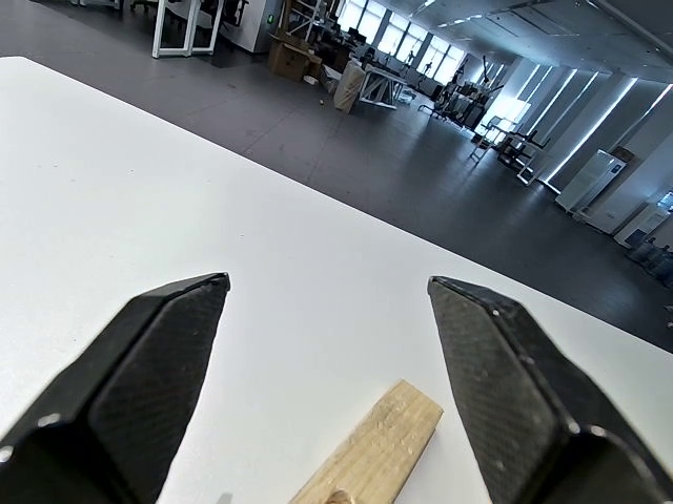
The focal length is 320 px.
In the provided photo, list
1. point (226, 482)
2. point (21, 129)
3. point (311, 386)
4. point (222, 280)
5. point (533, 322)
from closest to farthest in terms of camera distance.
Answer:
point (533, 322) < point (222, 280) < point (226, 482) < point (311, 386) < point (21, 129)

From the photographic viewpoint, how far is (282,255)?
301 millimetres

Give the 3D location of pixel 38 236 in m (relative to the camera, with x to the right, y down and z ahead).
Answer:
(-0.195, -0.021, 0.207)

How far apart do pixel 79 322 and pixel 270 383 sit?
0.113m

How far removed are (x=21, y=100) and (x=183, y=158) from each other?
15.5 centimetres

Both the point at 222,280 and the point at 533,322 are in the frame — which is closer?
the point at 533,322

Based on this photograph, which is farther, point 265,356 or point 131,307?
point 265,356

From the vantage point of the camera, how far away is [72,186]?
0.830 ft

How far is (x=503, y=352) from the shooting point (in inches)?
2.43

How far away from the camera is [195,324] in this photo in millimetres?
77

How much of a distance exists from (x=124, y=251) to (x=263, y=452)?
0.168 meters

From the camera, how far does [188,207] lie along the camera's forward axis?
0.966ft

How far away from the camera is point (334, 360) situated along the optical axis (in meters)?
0.232

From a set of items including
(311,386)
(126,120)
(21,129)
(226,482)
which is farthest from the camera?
(126,120)

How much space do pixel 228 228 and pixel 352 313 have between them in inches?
5.51

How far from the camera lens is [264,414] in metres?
0.182

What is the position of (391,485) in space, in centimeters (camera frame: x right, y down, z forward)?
(2.8, 11.0, 16.2)

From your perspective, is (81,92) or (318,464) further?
(81,92)

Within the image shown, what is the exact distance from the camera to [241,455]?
0.533 ft

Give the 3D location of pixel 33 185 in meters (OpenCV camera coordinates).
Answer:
(-0.227, -0.063, 0.236)

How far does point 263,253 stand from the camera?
291mm

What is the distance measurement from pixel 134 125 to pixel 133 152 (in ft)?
0.219

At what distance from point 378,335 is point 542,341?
217mm
